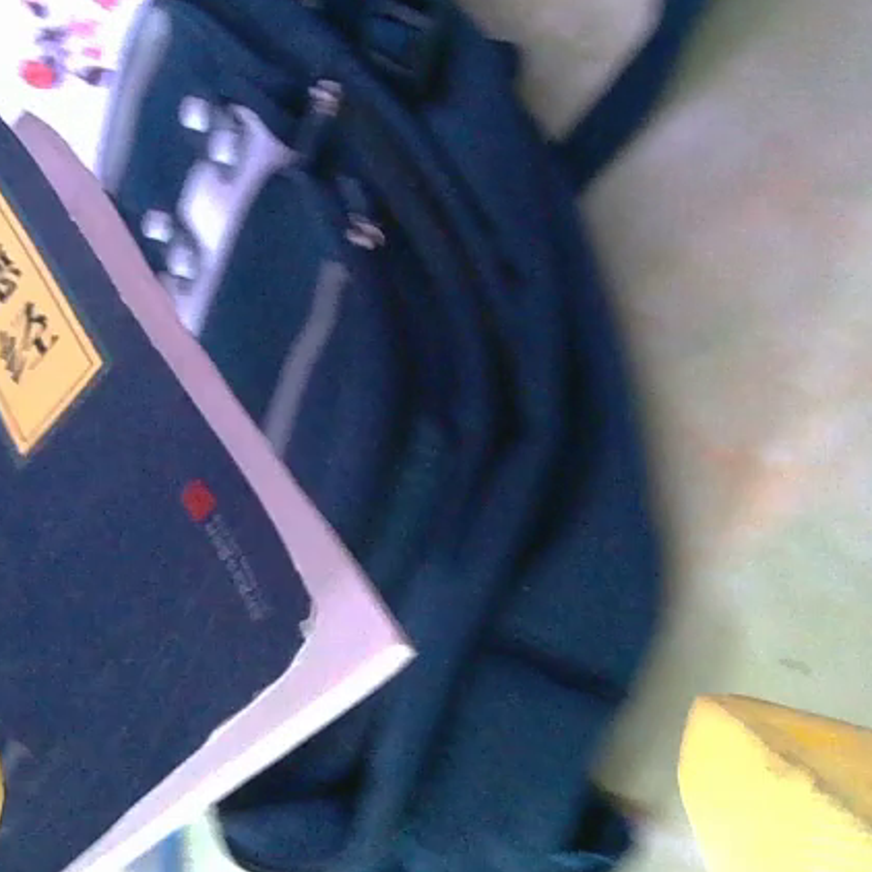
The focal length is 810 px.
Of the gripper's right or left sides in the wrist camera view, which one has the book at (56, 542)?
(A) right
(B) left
B
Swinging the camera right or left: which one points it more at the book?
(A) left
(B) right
A
